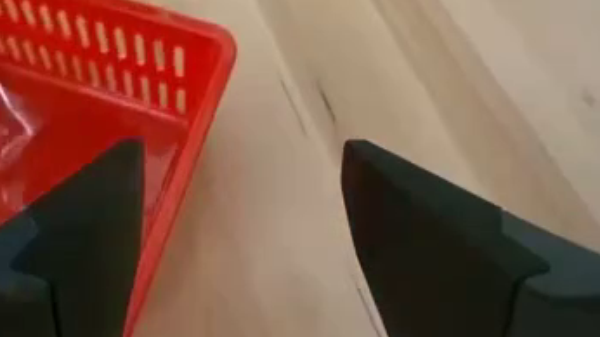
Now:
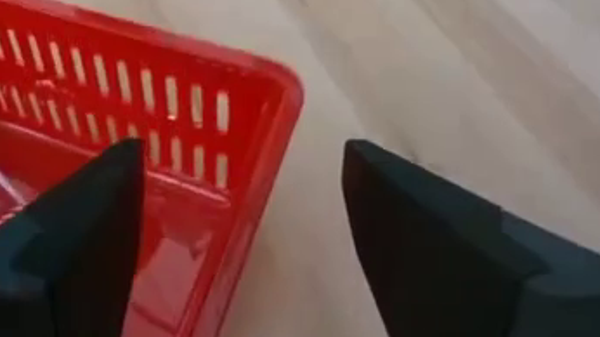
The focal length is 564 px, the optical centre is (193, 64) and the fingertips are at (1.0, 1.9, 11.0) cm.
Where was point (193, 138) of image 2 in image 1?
[157, 77]
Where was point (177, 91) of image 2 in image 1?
[144, 44]
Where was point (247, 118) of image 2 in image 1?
[197, 66]
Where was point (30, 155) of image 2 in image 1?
[25, 89]
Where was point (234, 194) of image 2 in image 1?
[188, 120]
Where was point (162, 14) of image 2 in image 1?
out of view
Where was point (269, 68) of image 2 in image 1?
[215, 31]
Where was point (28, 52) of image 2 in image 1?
[21, 12]
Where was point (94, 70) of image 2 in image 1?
[77, 27]
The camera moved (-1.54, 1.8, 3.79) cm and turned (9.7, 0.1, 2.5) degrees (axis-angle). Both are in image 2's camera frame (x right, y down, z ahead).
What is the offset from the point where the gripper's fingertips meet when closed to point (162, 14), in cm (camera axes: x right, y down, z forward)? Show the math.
Same point in image 1: out of view, so can't triangulate
Estimated depth ≈ 21.0 cm
Right of the camera = (x − centre x) × depth ÷ focal length = (162 − 193) × 21.0 ÷ 564 = -1.2 cm
Down from the camera = (y − centre y) × depth ÷ focal length = (14 − 64) × 21.0 ÷ 564 = -1.9 cm
From the fingertips = (right, down, depth) − fingertips = (-1.2, -1.9, 21.0) − (1.0, 1.9, 11.0) = (-2.2, -3.8, 10.0) cm
Between the fingers? no
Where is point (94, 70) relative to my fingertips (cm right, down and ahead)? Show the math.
Same point in image 1: (77, 27)
Lens distortion: small
With the camera's turn undone = (77, 27) rotated by (-9.7, -0.1, -2.5) degrees = (76, 128)
Disparity in y = 128 − 70 = 58 px
Pixels from centre = 128 − 64 = 64 px
Depth = (focal length × move down − pixels from centre × move ahead) ÷ disparity = (564 × 1.8 − 64 × 3.79) ÷ 58 = (1015.2 − 242.56) ÷ 58 = 772.64 ÷ 58 = 13.3 cm
Right of the camera = (x − centre x) × depth ÷ focal length = (94 − 193) × 13.3 ÷ 564 = -2.3 cm
Down from the camera = (y − centre y) × depth ÷ focal length = (70 − 64) × 13.3 ÷ 564 = 0.1 cm
From the fingertips = (right, down, depth) − fingertips = (-2.3, 0.1, 13.3) − (1.0, 1.9, 11.0) = (-3.3, -1.8, 2.3) cm
Between the fingers? no
